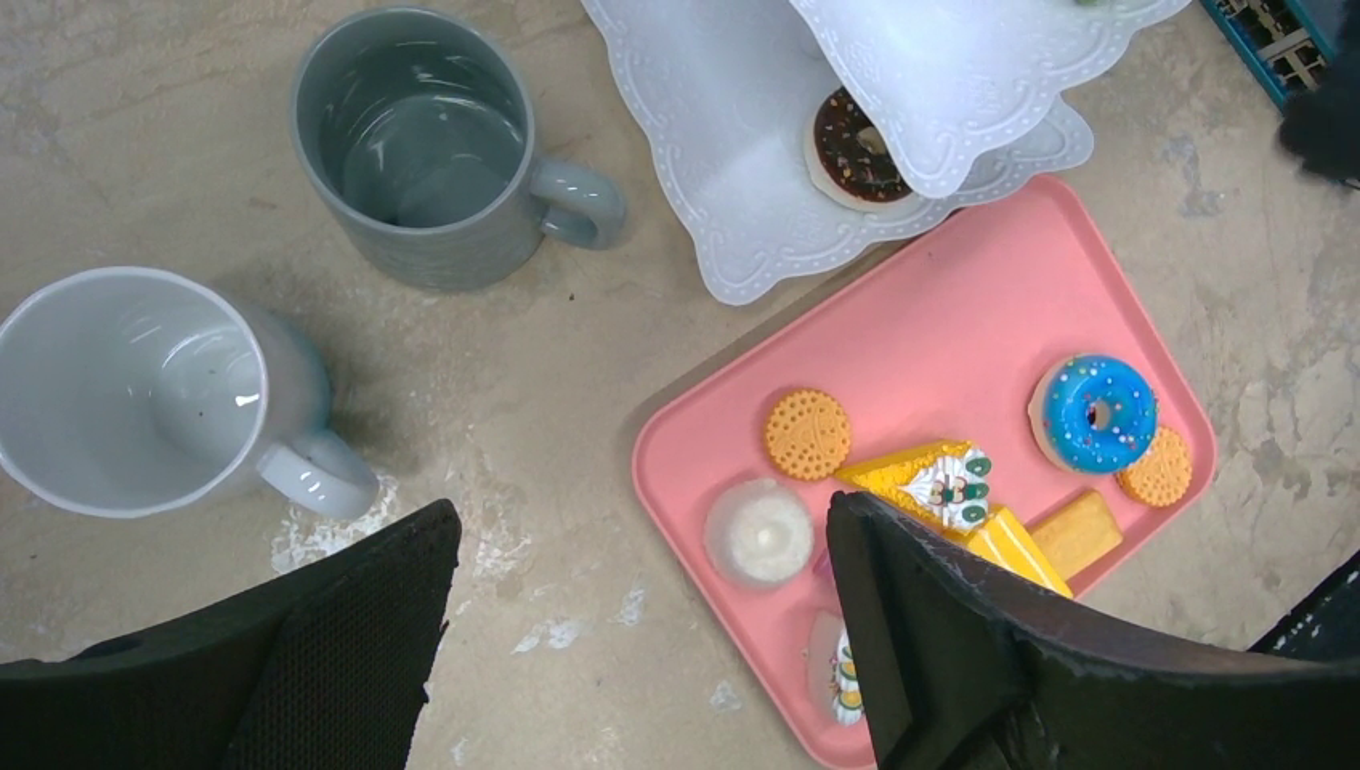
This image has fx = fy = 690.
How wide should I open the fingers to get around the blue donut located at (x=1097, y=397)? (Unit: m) 0.064 metres
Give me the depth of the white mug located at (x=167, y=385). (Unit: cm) 30.7 centimetres
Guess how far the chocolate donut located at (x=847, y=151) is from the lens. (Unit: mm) 349 millimetres
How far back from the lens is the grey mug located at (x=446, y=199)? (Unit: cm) 33.9 centimetres
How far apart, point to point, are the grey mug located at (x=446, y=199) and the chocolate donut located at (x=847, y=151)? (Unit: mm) 202 millimetres
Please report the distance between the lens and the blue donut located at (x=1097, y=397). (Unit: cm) 37.7 centimetres
